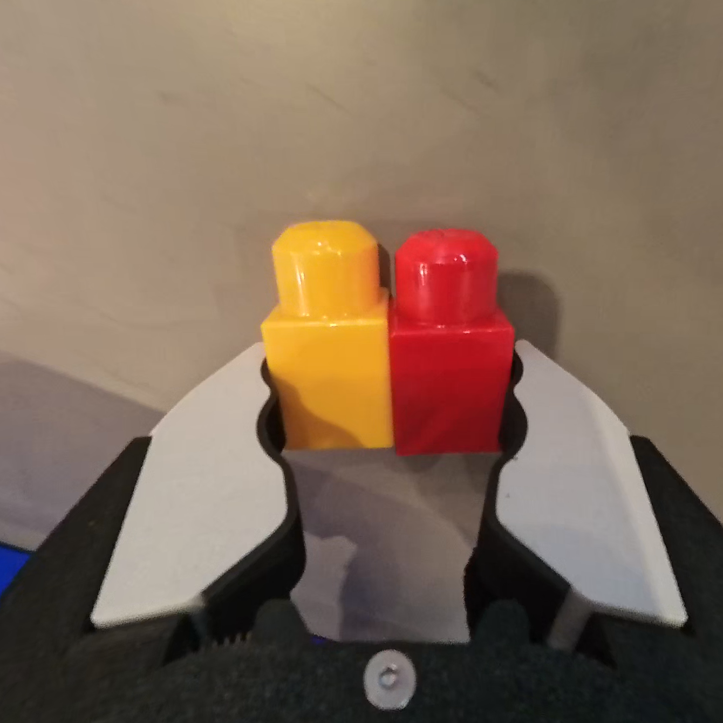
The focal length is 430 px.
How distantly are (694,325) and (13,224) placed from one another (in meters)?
0.208

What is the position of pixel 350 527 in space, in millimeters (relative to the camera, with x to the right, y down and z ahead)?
(-3, 69, 177)

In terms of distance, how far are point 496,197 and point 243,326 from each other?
3.39 inches

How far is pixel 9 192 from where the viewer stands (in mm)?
132

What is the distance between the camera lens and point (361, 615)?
0.201 meters

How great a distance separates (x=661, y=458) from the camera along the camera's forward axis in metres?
0.079

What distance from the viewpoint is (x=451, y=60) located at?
10.9 cm

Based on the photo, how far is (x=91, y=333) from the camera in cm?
14.8

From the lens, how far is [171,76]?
0.381 ft

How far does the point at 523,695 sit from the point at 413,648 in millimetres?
13

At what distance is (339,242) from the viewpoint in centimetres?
10.6

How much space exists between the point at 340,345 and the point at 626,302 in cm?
9.1

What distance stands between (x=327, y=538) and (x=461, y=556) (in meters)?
0.058

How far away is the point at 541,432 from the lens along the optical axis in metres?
0.087

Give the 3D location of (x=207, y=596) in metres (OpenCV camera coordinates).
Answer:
(-0.021, 0.033, 0.062)

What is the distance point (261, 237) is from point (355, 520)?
114 millimetres

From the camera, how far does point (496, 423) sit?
115 millimetres

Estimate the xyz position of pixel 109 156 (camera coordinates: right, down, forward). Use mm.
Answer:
(-67, -55, 126)
